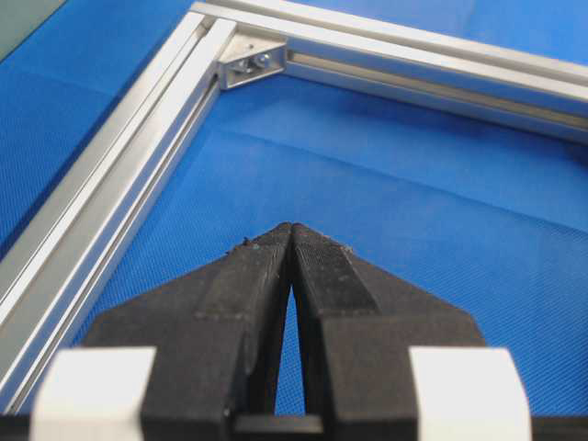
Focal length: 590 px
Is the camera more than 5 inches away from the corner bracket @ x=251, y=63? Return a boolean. true
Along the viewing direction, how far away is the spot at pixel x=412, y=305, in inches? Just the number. 3.2
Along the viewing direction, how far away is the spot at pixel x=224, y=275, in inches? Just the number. 3.8
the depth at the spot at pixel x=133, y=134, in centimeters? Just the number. 26.5
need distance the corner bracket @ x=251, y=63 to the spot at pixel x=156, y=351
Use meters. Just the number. 0.265
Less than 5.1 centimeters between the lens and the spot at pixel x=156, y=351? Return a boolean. false
